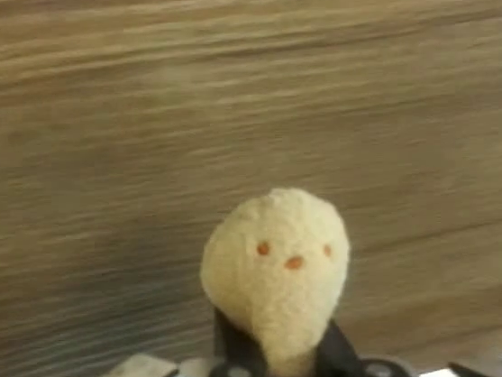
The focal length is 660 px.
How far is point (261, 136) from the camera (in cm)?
21.0
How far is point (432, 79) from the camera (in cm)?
21.5
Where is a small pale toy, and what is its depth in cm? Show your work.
Pixel: (278, 262)
Edge pixels: (247, 332), (307, 192)
Size in pixels = √((307 - 247)² + (332 - 192)²) = 152 px
True size ≈ 3.4 cm
Depth = focal length × true size / size in pixels = 660 × 3.4 / 152 = 14.8 cm
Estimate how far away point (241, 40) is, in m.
0.194
